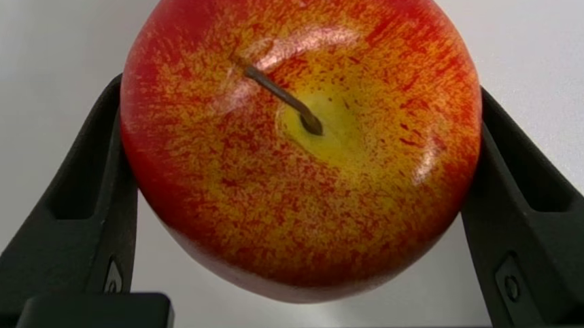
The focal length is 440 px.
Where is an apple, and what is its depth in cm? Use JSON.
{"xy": [302, 205], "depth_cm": 7.6}
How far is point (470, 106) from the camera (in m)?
0.085
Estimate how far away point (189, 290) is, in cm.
17.2
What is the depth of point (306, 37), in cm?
8.3
